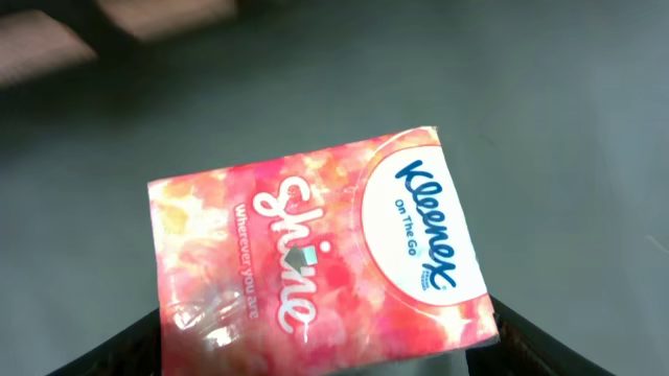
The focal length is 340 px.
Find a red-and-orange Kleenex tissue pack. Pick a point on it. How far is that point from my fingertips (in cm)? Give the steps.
Where the fingertips would meet: pixel (331, 308), depth ≈ 9.5 cm
Red-and-orange Kleenex tissue pack: pixel (321, 280), depth ≈ 7.4 cm
Forward = object depth − fingertip depth = 7.4 − 9.5 = -2.1 cm
Right of the fingertips ≈ -0.2 cm
Down from the fingertips ≈ -1.4 cm
Total distance = √(forward² + right² + down²) = √((-2.1)² + (-0.2)² + (-1.4)²) = 2.5 cm
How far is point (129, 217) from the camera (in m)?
0.103
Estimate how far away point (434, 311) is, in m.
0.072
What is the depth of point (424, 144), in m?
0.080
